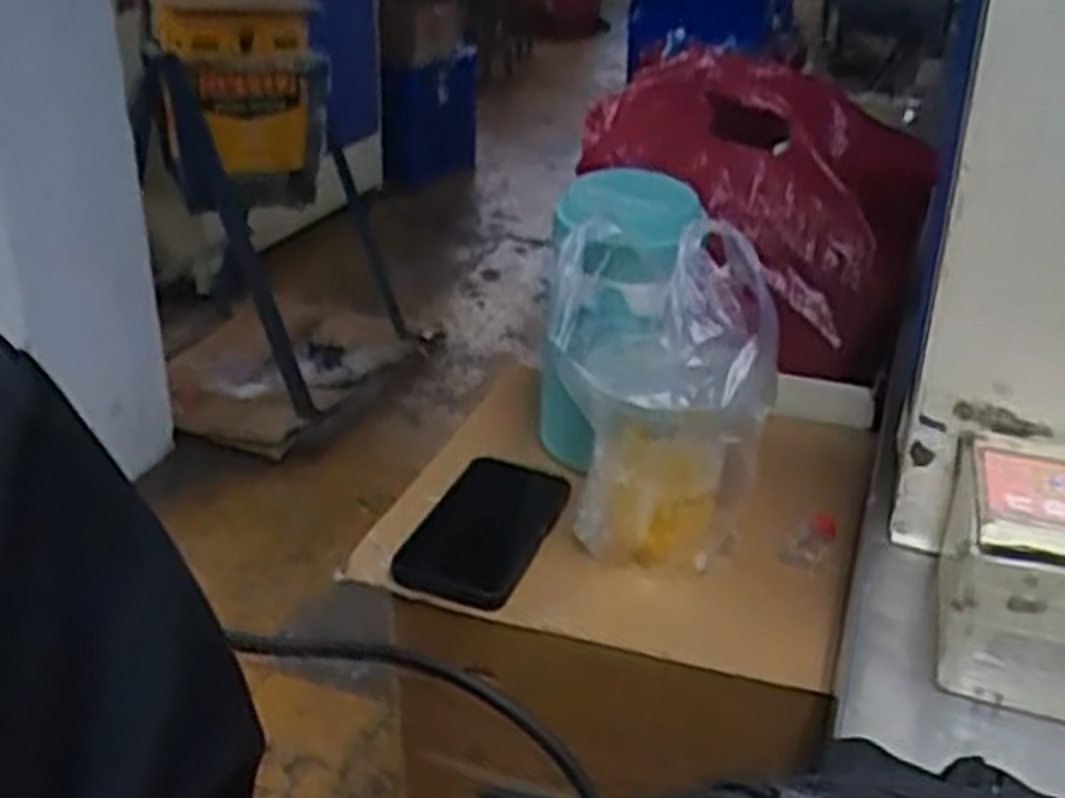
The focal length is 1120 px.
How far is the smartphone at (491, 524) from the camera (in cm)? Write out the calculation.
Edge pixels: (521, 465), (437, 598)
Real span across the view ≈ 11.1 cm
Apparent span = √((521 − 437)² + (598 − 465)²) = 157 px
Depth = focal length × real span ÷ apparent span = 1120 × 11.1 ÷ 157 = 79.2 cm
